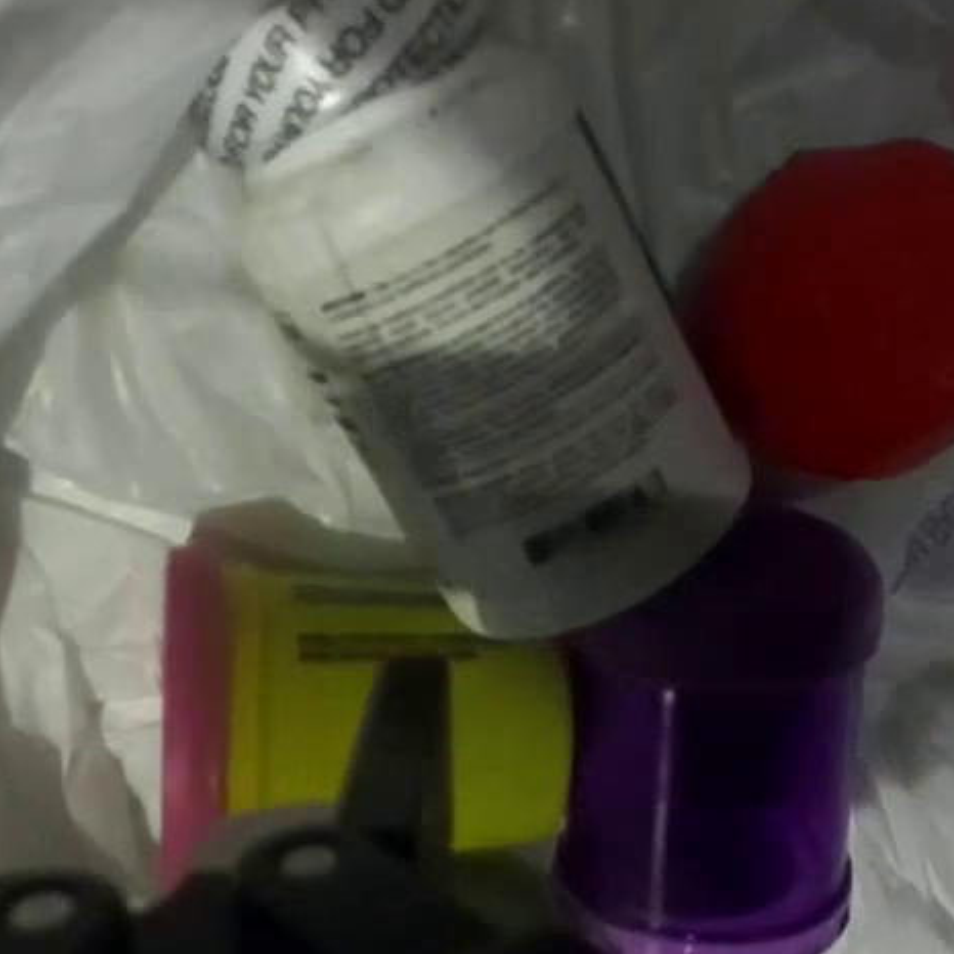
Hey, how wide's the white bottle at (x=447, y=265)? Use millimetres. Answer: Best guess: 40 mm.
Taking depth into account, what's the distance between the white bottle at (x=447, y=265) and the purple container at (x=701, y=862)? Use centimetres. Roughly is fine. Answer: Straight line: 9 cm.
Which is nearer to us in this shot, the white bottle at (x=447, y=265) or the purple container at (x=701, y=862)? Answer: Going with the white bottle.
